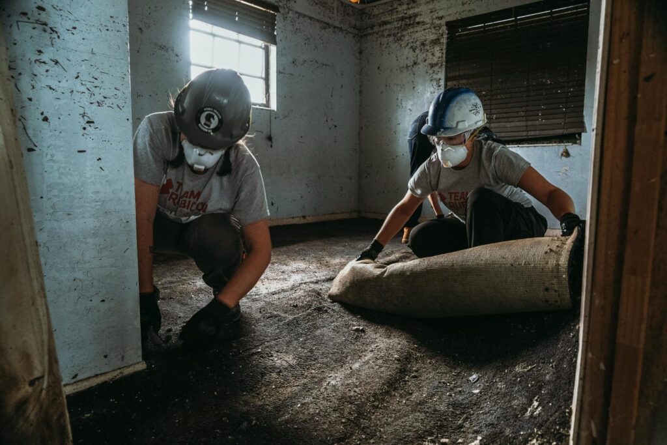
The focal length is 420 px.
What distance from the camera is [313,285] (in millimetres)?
2271

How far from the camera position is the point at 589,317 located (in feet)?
2.12

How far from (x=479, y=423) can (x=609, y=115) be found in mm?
807

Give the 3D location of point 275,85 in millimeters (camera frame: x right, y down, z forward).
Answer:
(-630, -1485, 4512)

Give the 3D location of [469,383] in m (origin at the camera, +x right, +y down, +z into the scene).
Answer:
(0.41, 0.49, 1.26)

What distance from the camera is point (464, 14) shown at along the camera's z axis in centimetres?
446

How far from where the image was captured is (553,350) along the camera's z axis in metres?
1.24

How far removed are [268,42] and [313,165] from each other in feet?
4.71

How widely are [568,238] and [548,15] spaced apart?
3509mm

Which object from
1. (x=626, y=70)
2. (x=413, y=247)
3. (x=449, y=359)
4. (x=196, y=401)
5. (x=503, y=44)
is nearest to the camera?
(x=626, y=70)

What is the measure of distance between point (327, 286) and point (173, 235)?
0.88 meters

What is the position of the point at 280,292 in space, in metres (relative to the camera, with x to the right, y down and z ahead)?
(-0.27, 0.36, 2.16)

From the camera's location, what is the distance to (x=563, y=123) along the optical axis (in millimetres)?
3943

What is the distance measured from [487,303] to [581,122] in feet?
10.6

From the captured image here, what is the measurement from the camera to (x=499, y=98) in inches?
168

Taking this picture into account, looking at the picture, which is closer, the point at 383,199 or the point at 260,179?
the point at 260,179

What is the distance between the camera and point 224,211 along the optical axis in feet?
5.30

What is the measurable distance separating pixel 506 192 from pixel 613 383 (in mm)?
1432

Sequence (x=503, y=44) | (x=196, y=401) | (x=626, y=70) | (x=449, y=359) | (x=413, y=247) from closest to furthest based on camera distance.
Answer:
(x=626, y=70) < (x=196, y=401) < (x=449, y=359) < (x=413, y=247) < (x=503, y=44)

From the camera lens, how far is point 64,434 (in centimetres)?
71

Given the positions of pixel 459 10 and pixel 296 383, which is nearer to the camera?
pixel 296 383

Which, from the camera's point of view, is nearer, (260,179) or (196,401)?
(196,401)

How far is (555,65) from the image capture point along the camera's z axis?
3.93 m
